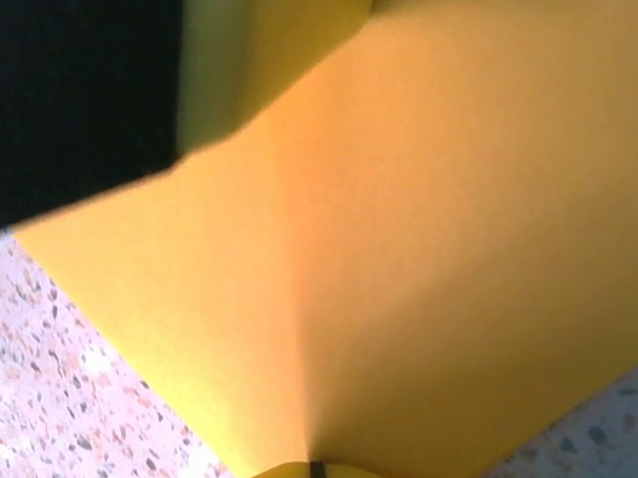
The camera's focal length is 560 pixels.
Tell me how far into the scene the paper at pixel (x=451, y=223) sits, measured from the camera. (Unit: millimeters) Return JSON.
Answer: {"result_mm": 72}
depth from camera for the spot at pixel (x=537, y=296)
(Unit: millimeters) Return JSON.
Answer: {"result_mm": 68}
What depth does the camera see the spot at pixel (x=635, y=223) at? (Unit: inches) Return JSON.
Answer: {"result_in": 2.4}
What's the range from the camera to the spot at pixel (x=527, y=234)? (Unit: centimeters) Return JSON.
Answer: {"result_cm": 6.7}
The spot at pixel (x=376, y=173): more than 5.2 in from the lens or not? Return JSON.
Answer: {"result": false}
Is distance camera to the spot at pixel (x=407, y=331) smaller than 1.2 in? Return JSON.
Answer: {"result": false}
